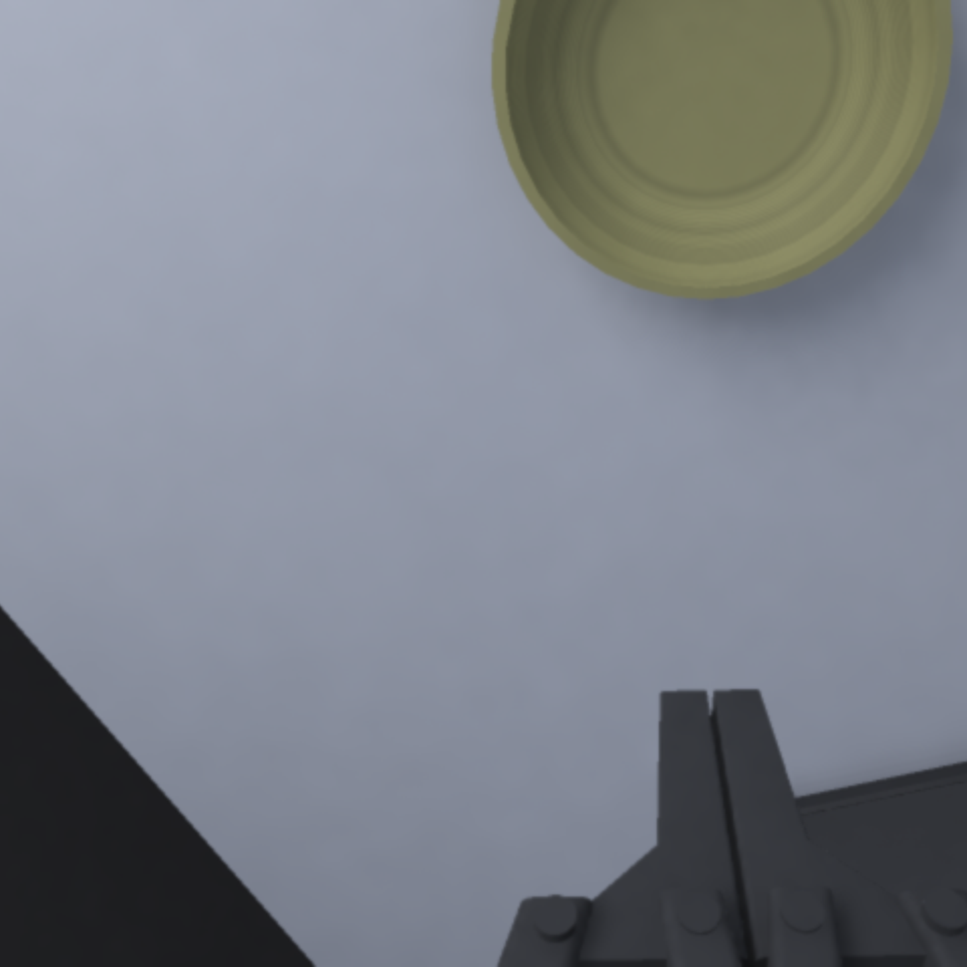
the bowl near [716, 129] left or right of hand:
Right
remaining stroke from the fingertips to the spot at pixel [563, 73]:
13.9cm
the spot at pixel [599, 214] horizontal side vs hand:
Left
